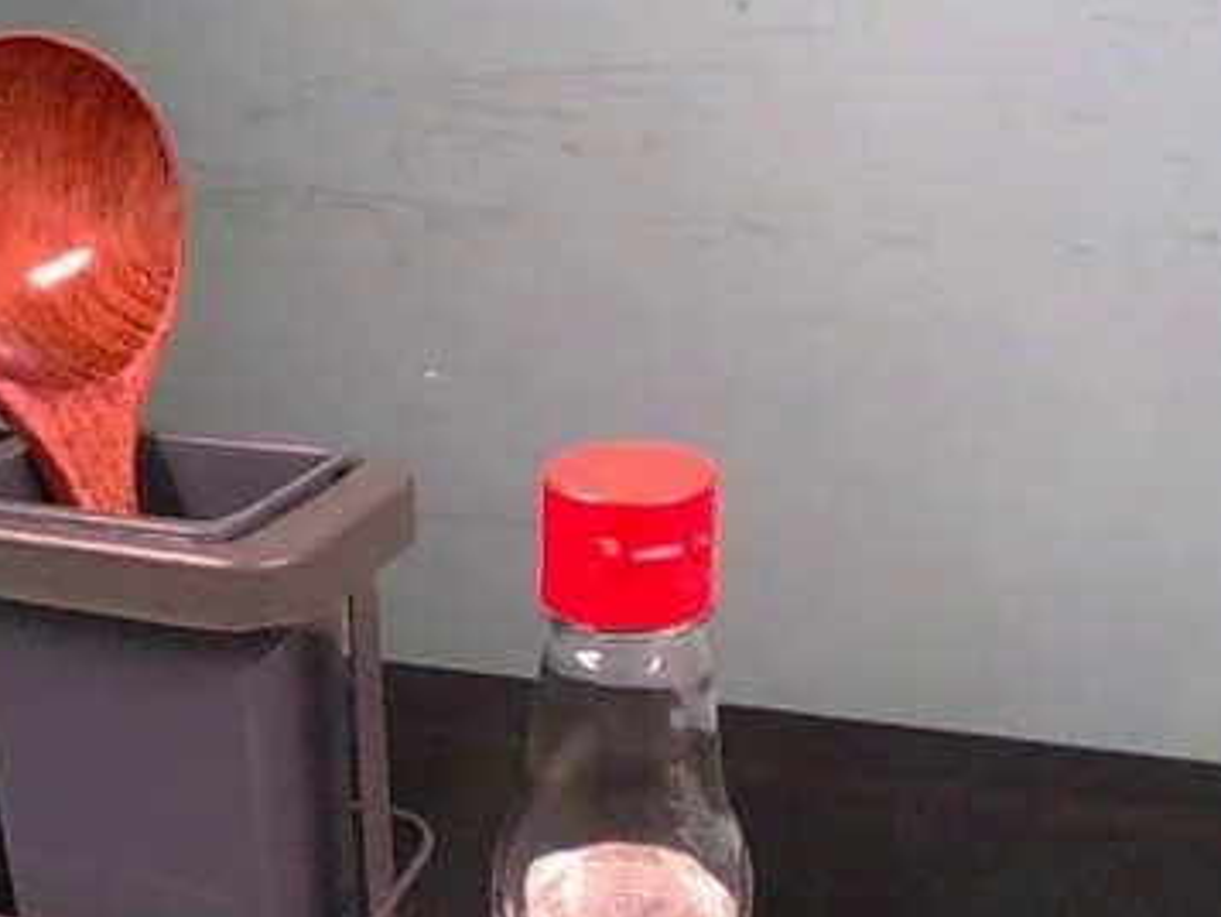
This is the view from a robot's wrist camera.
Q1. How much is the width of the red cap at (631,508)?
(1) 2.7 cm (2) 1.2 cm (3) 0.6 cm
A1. (1)

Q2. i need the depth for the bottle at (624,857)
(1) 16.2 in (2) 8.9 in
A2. (2)

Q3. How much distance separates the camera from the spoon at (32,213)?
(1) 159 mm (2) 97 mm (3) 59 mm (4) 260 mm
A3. (4)

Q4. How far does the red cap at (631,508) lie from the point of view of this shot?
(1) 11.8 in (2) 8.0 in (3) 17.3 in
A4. (2)

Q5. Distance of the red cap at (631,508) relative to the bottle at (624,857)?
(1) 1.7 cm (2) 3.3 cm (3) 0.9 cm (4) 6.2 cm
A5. (4)

